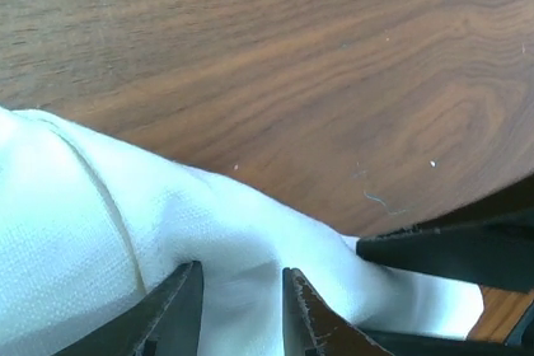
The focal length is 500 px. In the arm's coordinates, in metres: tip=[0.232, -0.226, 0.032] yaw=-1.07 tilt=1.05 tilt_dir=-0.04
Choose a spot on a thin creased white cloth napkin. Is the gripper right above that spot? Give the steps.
Thin creased white cloth napkin: pixel (18, 238)
Spot straight below the gripper: (215, 274)
Error right in the picture ≈ -0.059 m
Error up in the picture ≈ 0.014 m
Picture right, in the arm's axes = (cos(yaw), sin(yaw)) = (cos(-1.07), sin(-1.07)) = (0.480, -0.877)
Picture up, in the arm's axes = (-sin(yaw), cos(yaw)) = (0.877, 0.480)
Move = error right × picture right + error up × picture up = -0.059 × (0.480, -0.877) + 0.014 × (0.877, 0.480) = (-0.016, 0.058) m
Target = tip + move = (0.232, -0.226) + (-0.016, 0.058) = (0.216, -0.168) m
Distance to move = √((-0.016)² + 0.058²) = 0.060 m
Lined up (within 0.02 m)? 0.060 ≥ 0.02, so no
